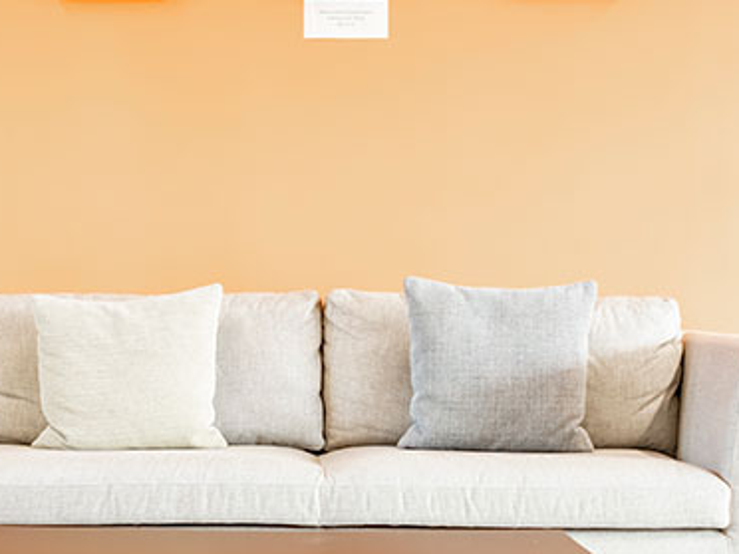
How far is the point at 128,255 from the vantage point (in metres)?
3.80

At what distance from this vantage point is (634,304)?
11.8 ft

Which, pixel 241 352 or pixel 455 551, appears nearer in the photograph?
pixel 455 551

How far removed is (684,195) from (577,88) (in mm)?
481

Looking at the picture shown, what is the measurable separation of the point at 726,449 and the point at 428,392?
793mm

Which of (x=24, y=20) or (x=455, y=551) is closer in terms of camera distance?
(x=455, y=551)

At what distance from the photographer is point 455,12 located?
12.6 ft

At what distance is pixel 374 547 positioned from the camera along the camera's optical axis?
245 centimetres

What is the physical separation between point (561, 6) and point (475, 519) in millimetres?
1743

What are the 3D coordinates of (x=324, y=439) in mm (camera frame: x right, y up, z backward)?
(-132, -476, -3517)

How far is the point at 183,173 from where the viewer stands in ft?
12.5

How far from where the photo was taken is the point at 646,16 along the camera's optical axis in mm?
3870

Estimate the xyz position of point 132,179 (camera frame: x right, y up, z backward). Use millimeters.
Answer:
(-755, 309, -3799)

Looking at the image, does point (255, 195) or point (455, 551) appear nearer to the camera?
point (455, 551)

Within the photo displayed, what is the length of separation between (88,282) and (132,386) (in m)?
0.64

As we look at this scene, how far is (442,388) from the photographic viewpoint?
3.33 meters

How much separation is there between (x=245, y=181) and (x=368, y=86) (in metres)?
0.50

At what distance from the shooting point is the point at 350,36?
382 cm

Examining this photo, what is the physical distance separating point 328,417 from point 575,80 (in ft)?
4.40

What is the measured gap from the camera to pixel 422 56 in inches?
151

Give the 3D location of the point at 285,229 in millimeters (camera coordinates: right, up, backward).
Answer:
(-270, 152, -3834)
